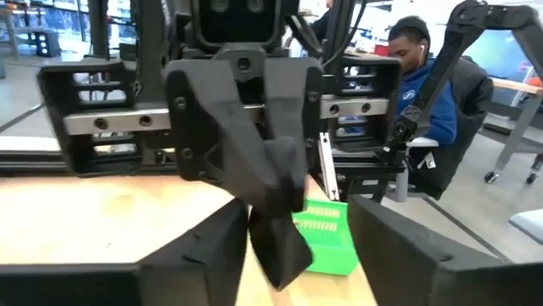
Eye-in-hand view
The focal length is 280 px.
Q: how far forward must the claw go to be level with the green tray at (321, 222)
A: 0.294 m
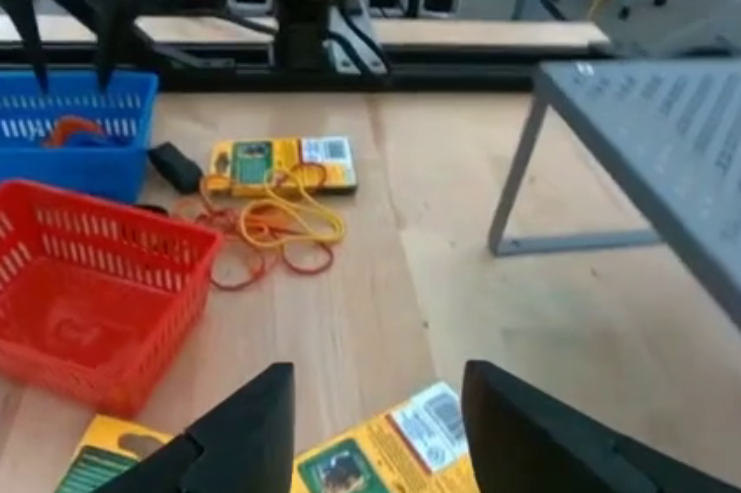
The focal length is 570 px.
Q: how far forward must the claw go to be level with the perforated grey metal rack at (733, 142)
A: 0.183 m
